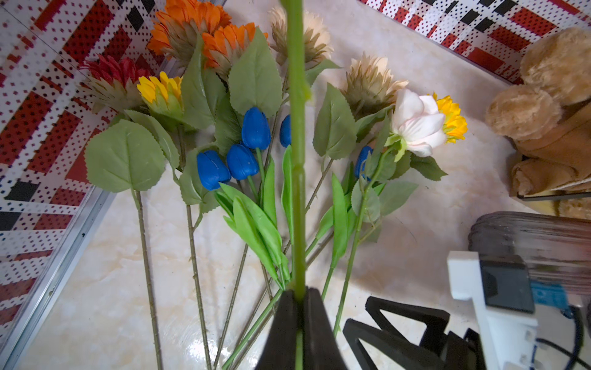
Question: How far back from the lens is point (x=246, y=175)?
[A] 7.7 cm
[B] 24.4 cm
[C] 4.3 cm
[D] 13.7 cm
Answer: [B]

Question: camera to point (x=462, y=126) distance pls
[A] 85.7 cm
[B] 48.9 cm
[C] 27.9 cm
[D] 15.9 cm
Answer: [C]

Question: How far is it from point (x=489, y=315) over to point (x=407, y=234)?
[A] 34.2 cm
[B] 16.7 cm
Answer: [B]

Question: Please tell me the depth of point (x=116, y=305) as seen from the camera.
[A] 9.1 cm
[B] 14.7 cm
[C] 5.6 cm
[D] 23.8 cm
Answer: [D]

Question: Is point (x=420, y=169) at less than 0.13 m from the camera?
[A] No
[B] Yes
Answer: [A]

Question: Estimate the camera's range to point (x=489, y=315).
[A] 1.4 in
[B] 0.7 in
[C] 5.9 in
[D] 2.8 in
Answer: [C]

